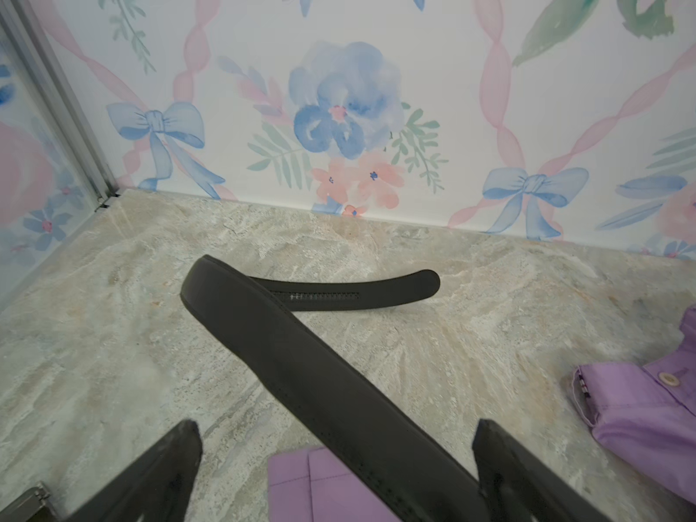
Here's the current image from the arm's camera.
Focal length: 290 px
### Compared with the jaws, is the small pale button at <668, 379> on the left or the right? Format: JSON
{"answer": "right"}

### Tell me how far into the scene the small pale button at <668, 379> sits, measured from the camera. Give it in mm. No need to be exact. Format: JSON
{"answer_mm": 284}

